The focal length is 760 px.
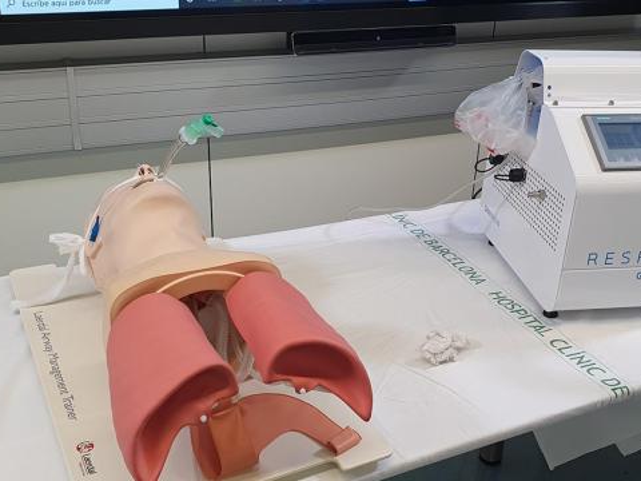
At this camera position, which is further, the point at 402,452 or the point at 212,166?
the point at 212,166

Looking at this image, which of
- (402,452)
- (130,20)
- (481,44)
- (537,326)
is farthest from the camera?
(481,44)

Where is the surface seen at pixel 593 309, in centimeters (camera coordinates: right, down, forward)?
(51, 13, 141)

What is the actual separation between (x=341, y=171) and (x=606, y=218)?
1.17 meters

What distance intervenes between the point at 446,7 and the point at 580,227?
1.10 meters

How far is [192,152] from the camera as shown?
215 cm

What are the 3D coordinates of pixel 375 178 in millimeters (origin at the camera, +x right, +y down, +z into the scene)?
(178, -200, 2432)

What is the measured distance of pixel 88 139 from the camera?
1977mm

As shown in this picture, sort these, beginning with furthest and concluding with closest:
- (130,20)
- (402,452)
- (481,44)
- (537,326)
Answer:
(481,44) → (130,20) → (537,326) → (402,452)

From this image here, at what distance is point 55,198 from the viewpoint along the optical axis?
203cm

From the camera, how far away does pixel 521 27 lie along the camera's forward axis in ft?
8.05

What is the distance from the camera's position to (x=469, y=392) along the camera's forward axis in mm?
1191

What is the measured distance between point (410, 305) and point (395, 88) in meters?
1.04

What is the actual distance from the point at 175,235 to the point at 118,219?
0.13m

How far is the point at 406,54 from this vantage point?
2.26 metres

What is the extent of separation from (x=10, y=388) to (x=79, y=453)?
0.21 m

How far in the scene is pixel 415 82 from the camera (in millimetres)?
2306

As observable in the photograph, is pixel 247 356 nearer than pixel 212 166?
Yes

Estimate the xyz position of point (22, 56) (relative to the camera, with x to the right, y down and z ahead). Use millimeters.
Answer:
(-729, -449, 1887)

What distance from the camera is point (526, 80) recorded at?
1454 millimetres

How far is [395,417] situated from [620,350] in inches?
17.9

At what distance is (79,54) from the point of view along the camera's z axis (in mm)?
1941

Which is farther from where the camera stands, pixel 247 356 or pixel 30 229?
pixel 30 229
